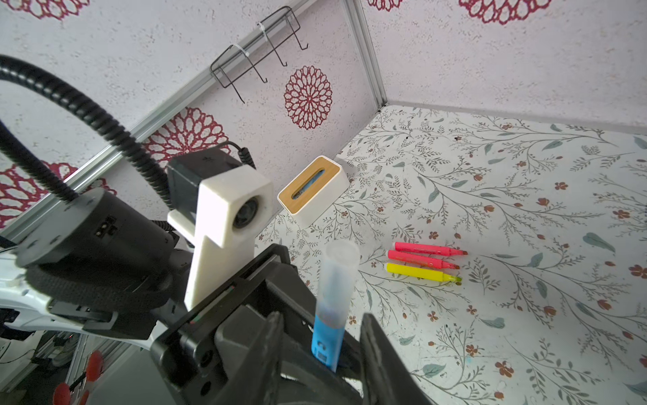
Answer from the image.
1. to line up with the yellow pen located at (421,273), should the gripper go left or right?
right
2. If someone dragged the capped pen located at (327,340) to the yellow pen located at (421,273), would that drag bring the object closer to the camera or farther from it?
farther
